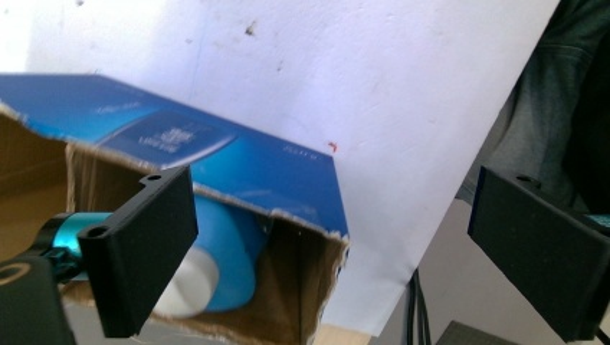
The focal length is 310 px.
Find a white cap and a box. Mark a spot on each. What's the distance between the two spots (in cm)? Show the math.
White cap: at (184, 298), depth ≈ 14.9 cm
Box: at (94, 132), depth ≈ 17.3 cm
Gap in the image plane ≈ 10.2 cm
Depth gap = 17.3 − 14.9 = 2.4 cm
Distance = √(gap in the image plane² + depth gap²) = √(10.2² + 2.4²) = 10.5 cm
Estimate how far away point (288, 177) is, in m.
0.22
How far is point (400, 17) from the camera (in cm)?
28.6
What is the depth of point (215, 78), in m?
0.30
